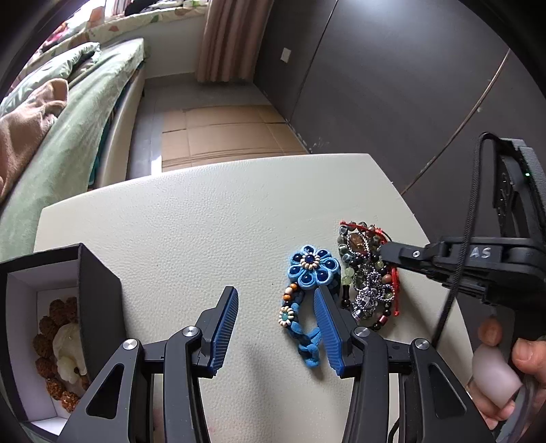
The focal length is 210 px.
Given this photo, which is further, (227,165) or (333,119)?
(333,119)

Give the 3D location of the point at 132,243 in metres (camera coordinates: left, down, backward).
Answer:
(0.112, 0.005, -0.139)

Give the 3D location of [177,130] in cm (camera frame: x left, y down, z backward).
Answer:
(47.9, -52.5, -86.0)

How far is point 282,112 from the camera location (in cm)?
108.8

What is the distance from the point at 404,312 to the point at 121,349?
219mm

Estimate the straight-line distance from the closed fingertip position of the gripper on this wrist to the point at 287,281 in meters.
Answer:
0.029

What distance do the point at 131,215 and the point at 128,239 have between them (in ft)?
0.076

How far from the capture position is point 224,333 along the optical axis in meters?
0.086

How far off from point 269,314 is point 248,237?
0.063 meters

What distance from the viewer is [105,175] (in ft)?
1.177

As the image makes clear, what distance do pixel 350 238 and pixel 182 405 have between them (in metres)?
0.176

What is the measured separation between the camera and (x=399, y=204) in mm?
238

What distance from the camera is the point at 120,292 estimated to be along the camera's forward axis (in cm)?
11.8

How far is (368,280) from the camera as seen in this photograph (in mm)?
162

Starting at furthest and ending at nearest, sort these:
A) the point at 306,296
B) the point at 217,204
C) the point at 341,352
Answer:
the point at 217,204
the point at 306,296
the point at 341,352

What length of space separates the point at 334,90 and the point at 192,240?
0.871 metres

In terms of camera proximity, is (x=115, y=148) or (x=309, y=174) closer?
(x=309, y=174)

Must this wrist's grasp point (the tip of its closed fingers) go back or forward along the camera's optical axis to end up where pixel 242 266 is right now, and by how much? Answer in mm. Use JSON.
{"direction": "forward", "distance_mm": 25}

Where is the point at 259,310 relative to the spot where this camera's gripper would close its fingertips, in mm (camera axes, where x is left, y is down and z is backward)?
(10, 17, -12)

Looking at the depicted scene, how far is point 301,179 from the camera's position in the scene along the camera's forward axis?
0.216 meters

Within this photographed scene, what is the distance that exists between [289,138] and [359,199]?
0.908 metres

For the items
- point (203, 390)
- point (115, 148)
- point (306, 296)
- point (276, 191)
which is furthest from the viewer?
point (115, 148)

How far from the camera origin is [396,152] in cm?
55.0

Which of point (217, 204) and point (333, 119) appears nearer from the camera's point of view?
point (217, 204)

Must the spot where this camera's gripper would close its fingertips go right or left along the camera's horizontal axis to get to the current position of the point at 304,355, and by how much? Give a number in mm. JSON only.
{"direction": "right", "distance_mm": 22}

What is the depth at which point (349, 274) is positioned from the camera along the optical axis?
0.164m

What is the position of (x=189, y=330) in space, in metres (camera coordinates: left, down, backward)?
(0.035, 0.039, -0.076)
